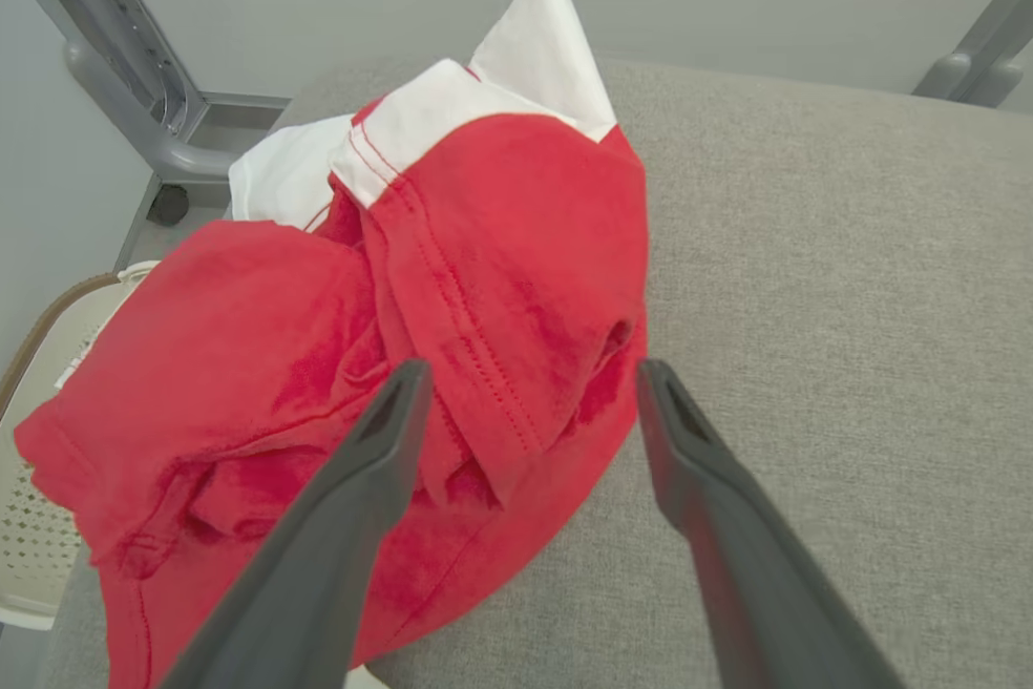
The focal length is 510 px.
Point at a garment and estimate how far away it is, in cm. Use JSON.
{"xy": [497, 250], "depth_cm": 14.5}
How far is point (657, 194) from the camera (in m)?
0.272
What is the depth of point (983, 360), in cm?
22.8
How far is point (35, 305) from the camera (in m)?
0.478
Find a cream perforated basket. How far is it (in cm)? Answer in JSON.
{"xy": [4, 512], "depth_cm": 42.6}
